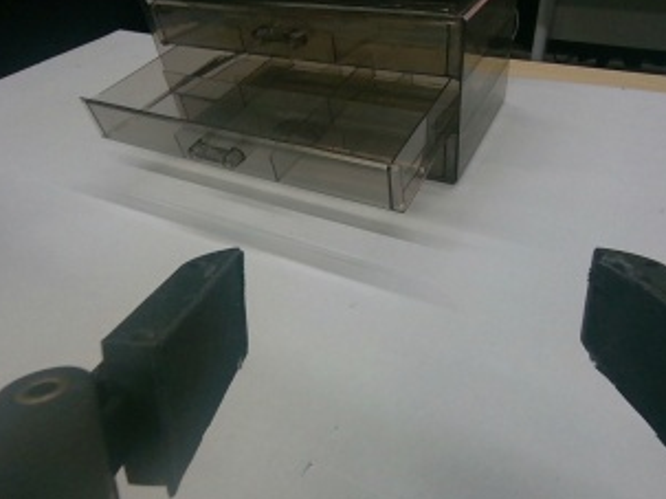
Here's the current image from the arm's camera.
Is the surface at [513, 319] less than 49cm from the camera? Yes or no? Answer: yes
Is the surface at [475, 229] less than 40cm from the camera? Yes or no? Answer: yes
Is the surface at [436, 36] less than 14cm from the camera? Yes or no? Answer: no
Is the surface at [269, 383] less than 40cm from the camera? Yes or no? Answer: yes
Is the surface at [218, 363] less than 17cm from the camera? Yes or no? Answer: yes
Is the surface at [258, 431] less than 9cm from the camera? Yes or no? Answer: no
